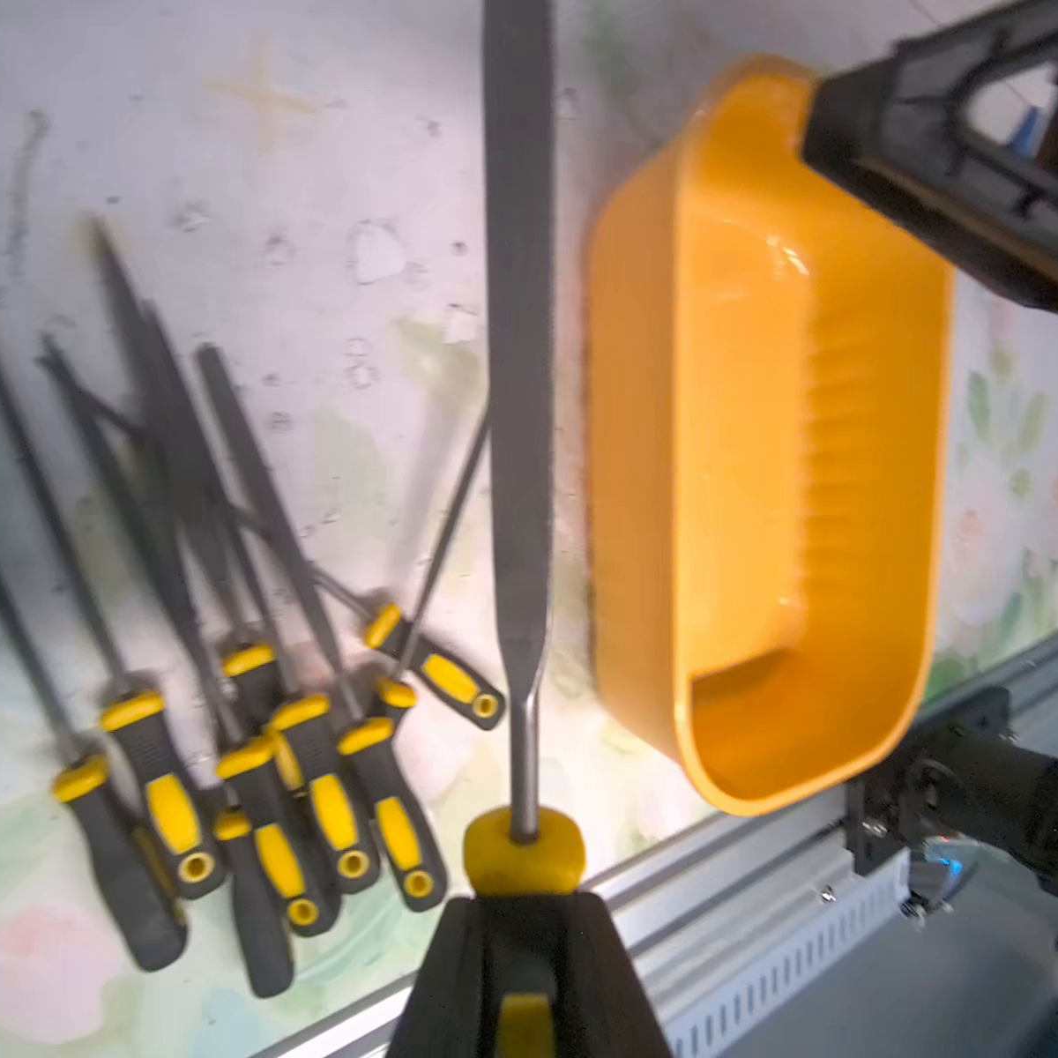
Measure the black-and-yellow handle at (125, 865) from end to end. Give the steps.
True size ≈ 6.1 cm
Edges: (79, 764), (170, 962)
Size in pixels = sqrt((170 - 79)^2 + (962 - 764)^2) = 218 px
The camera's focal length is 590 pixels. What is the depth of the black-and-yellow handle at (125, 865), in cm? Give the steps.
Depth = focal length * true size / size in pixels = 590 * 6.1 / 218 = 16.5 cm
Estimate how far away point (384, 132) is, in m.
0.193
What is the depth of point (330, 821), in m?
0.181
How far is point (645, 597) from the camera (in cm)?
20.9
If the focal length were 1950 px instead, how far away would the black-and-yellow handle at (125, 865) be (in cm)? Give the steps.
Depth = focal length * true size / size in pixels = 1950 * 6.1 / 218 = 54.6 cm
